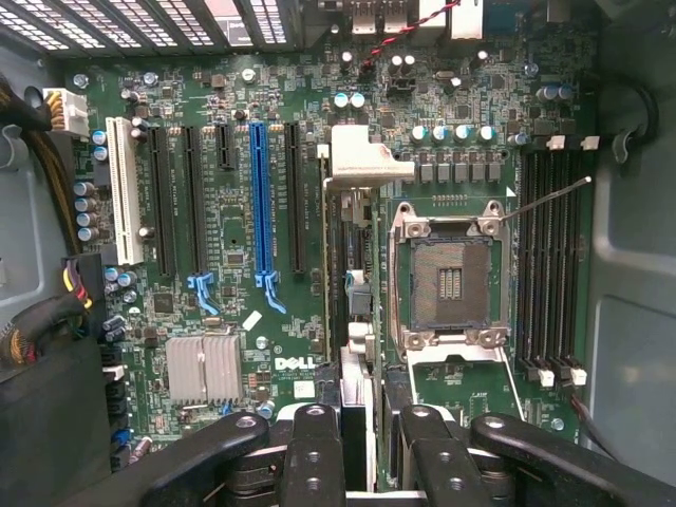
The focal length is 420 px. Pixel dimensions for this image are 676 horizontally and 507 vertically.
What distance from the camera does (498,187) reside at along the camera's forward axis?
258 millimetres

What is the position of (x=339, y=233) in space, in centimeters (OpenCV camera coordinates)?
(0.2, -1.5, 25.5)

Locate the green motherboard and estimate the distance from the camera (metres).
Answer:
[237, 306], 0.265 metres

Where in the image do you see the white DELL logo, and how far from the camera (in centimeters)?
(293, 362), 26.9 centimeters

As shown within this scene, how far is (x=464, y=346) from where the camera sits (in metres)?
0.261

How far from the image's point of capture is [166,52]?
0.241 metres

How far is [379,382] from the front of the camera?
135 mm

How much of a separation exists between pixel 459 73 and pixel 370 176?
0.547 ft

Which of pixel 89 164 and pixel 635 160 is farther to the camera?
pixel 89 164

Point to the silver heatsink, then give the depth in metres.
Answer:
[202,369], 0.261 metres

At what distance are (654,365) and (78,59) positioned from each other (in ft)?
1.206

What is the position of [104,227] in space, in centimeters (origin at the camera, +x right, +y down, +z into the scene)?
(-14.5, -1.9, 25.7)

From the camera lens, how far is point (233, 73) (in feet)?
0.813

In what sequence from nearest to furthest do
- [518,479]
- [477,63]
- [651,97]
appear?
1. [518,479]
2. [651,97]
3. [477,63]

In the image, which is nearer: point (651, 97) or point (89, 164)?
point (651, 97)

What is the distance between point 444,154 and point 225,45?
5.63 inches

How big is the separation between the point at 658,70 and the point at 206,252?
10.50 inches

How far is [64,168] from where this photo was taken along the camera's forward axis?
24.1cm

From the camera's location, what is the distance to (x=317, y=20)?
0.234 meters

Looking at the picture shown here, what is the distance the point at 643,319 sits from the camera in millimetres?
224
